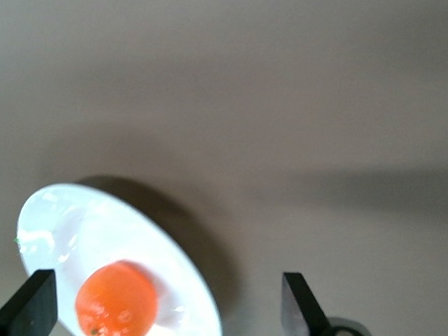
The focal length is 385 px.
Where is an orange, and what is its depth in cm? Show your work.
Location: (117, 304)
Opposite edges: (90, 276), (146, 332)
Apparent span = sqrt((146 - 90)^2 + (332 - 276)^2) = 79 px
True span: about 7.1 cm
Distance = focal length * true span / apparent span = 385 * 7.1 / 79 = 34.6 cm
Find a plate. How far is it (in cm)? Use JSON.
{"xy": [68, 219], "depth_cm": 35.8}
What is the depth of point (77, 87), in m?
0.308
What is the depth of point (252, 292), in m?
0.316
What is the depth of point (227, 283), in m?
0.325
